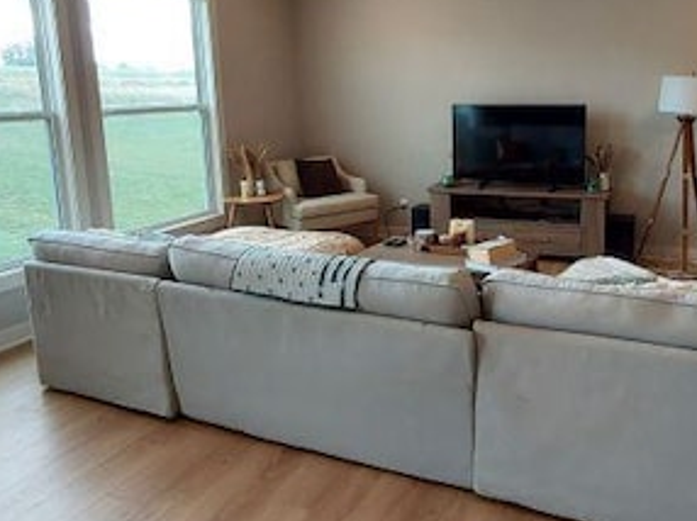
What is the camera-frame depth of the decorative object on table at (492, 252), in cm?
325.1
